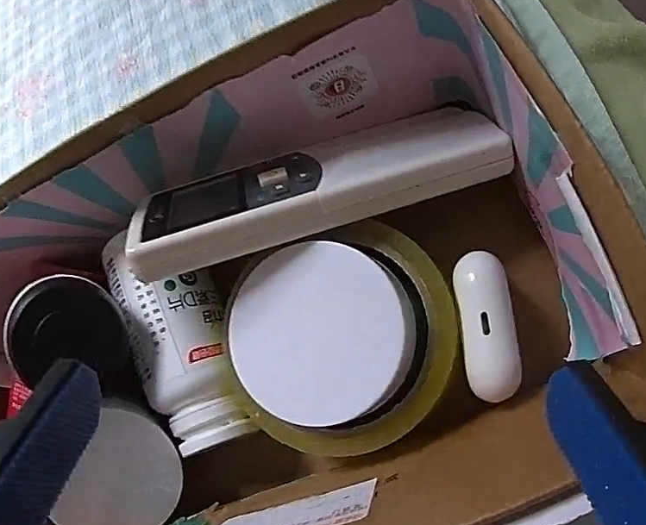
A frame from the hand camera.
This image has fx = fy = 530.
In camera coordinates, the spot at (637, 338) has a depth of 13.2 centimetres.
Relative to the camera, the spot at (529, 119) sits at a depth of 15.8 centimetres.
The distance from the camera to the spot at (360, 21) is 17.1 centimetres.
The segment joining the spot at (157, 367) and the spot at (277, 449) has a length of 6.8 centimetres.
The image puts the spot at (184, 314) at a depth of 22.2 centimetres.
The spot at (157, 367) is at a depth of 21.6 centimetres.
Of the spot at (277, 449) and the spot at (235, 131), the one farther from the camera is the spot at (277, 449).
